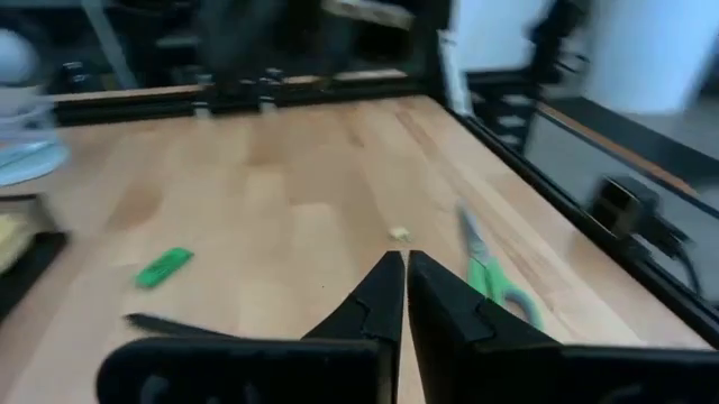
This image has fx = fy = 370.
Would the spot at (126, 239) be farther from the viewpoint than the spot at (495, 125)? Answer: No.
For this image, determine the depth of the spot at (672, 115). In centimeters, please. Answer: 250.4
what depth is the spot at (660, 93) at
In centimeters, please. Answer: 245.4
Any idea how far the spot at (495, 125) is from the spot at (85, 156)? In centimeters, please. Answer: 72.1
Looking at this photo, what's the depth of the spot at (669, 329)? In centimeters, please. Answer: 27.7
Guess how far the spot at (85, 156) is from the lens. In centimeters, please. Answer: 49.6
